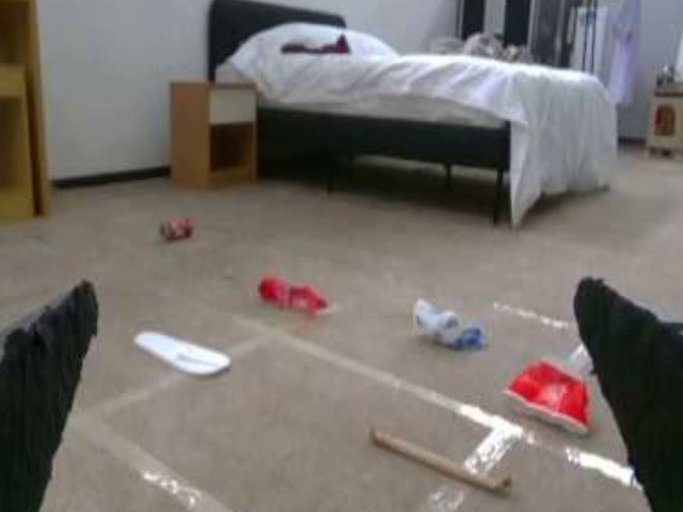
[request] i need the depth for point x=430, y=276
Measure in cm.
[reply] About 200.8 cm.
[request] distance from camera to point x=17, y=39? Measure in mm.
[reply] About 2466 mm.
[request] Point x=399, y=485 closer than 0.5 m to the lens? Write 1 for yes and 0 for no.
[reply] 0
